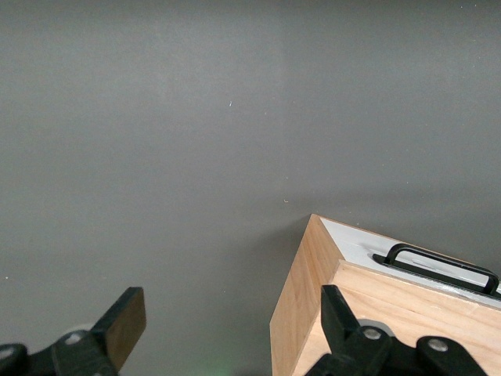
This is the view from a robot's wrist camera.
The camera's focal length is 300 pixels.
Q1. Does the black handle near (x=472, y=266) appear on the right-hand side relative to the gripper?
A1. yes

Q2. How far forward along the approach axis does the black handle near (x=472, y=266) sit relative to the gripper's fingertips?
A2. The black handle near (x=472, y=266) is 25.6 cm ahead.

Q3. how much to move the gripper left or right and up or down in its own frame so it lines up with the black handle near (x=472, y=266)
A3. The gripper should go 32.0 cm to the right and 6.7 cm down.

